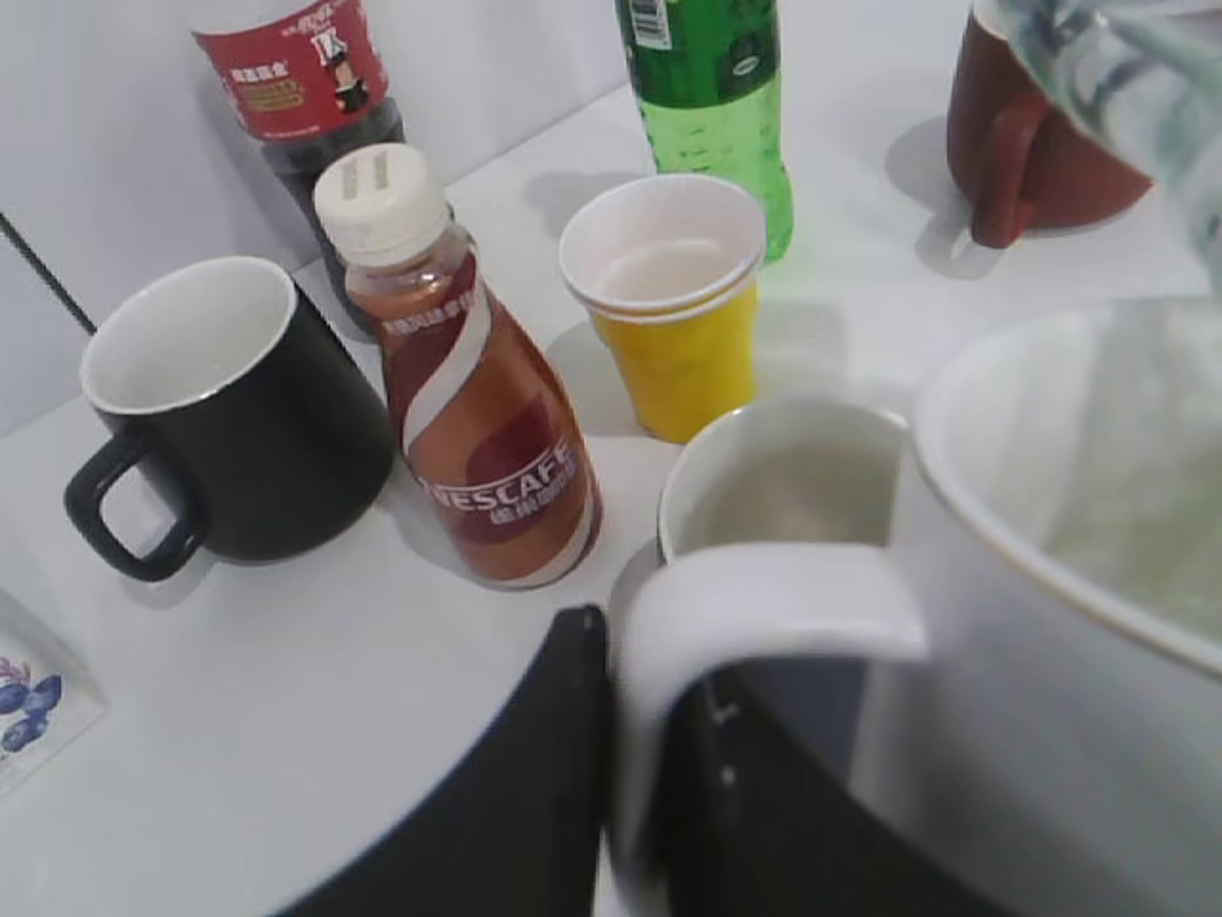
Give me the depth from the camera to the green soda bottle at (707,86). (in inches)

13.8 inches, roughly.

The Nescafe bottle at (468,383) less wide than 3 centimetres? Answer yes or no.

no

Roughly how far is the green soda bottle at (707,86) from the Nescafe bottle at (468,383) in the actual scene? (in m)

approx 0.158 metres

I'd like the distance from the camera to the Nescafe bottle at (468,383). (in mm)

Looks like 272 millimetres.

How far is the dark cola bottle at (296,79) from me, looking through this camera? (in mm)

Estimated at 343 millimetres.

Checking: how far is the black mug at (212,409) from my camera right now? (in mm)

I'd estimate 316 millimetres.

